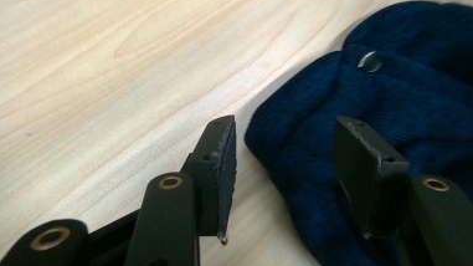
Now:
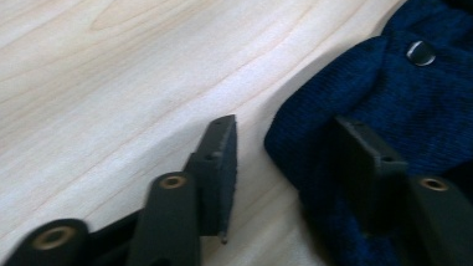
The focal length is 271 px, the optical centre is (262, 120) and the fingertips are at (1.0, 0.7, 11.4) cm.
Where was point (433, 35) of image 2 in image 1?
[381, 46]
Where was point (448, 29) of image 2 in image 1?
[395, 39]
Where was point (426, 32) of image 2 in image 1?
[375, 44]
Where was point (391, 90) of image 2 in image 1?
[343, 96]
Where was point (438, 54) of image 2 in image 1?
[384, 61]
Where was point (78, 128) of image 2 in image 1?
[107, 127]
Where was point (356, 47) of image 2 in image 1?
[316, 62]
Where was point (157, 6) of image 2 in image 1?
[162, 37]
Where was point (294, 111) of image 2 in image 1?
[266, 113]
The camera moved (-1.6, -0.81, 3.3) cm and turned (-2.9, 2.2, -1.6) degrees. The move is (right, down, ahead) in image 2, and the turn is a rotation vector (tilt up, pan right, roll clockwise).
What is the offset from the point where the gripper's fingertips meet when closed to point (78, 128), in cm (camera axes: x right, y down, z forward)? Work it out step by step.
In image 1: (107, 127)
Lens distortion: small
Corrected for the turn = (107, 127) rotated by (2.9, -2.2, 1.6) degrees = (93, 109)
Disparity in y = 109 - 128 = -19 px
Pixels from centre = 109 - 120 = -11 px
Depth = (focal length × move down - pixels from centre × move ahead) / disparity = (271 × (-0.81) - (-11) × 3.3) / (-19) = (-219.51 - (-36.3)) / (-19) = -183.21 / (-19) = 9.6 cm
Right of the camera = (x - centre x) × depth / focal length = (78 - 262) × 9.6 / 271 = -6.5 cm
Down from the camera = (y - centre y) × depth / focal length = (128 - 120) × 9.6 / 271 = 0.3 cm
Offset = (right, down, depth) - fingertips = (-6.5, 0.3, 9.6) - (1.0, 0.7, 11.4) = (-7.5, -0.4, -1.8) cm
Would the fingertips close on that exact spot? no
